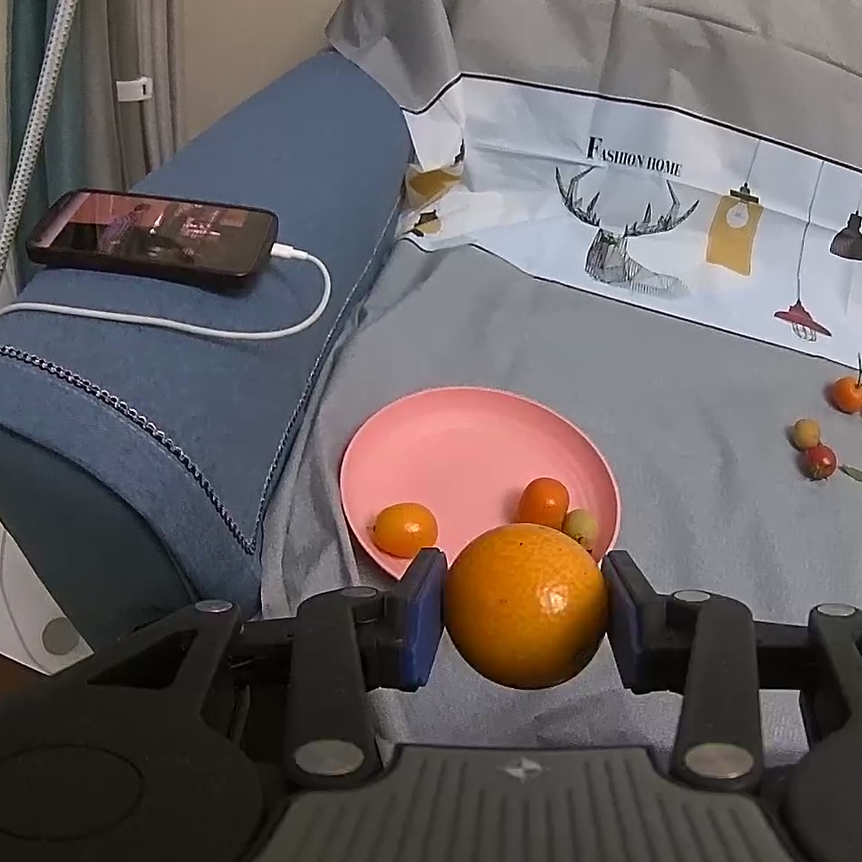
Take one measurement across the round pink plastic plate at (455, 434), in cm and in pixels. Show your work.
Physical size ≈ 20.2 cm
Edges: (338, 489), (608, 464)
Apparent size = √((608 - 338)² + (489 - 464)²) = 271 px
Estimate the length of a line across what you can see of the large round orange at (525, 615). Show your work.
Physical size ≈ 3.5 cm
Edges: (525, 523), (525, 690)
Apparent size = 690 - 523 = 167 px
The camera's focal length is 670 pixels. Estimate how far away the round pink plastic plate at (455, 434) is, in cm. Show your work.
Depth = focal length × physical size / apparent size = 670 × 20.2 / 271 = 49.9 cm
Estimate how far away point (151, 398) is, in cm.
30.1
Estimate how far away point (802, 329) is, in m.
0.76
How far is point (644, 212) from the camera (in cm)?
81.0
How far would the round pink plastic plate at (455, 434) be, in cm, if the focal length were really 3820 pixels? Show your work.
Depth = focal length × physical size / apparent size = 3820 × 20.2 / 271 = 284.7 cm
